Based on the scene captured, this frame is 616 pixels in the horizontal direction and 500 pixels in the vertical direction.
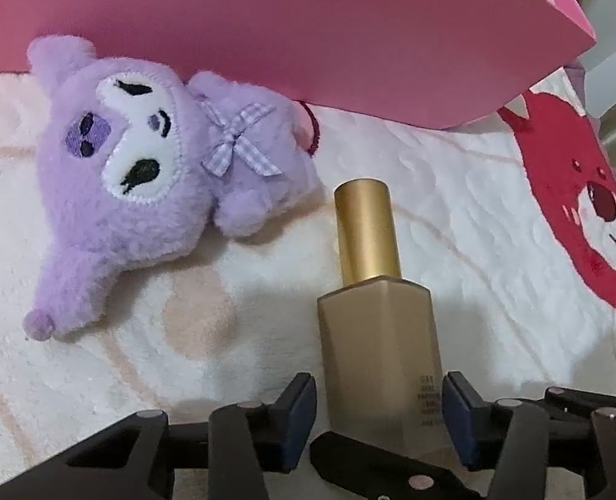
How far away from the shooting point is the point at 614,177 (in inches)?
14.37

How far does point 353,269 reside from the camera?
166 mm

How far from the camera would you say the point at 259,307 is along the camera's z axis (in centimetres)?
16.3

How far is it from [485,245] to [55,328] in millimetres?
208

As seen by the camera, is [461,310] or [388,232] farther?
[461,310]

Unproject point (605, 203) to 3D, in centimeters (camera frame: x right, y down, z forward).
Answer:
(24.8, -4.3, 32.7)

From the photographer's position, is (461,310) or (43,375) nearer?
(43,375)

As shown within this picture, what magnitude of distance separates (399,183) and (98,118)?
14.6 cm

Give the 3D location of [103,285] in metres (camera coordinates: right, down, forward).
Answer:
(-0.060, 0.009, 0.124)

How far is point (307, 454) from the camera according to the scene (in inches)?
5.73

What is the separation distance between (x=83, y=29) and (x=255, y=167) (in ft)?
0.29

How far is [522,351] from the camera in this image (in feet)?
0.71

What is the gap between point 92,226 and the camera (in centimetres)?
12.1

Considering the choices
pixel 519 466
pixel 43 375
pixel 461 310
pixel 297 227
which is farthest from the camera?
pixel 461 310

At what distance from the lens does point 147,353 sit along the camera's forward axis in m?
0.14

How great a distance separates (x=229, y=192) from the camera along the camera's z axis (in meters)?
0.15

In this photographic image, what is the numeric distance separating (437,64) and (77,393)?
19.8cm

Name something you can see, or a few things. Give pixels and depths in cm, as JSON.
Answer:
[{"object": "pink box", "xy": [246, 4], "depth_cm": 14.9}, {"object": "bottle", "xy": [378, 354], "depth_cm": 14.6}, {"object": "plush", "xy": [142, 188], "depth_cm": 12.8}]
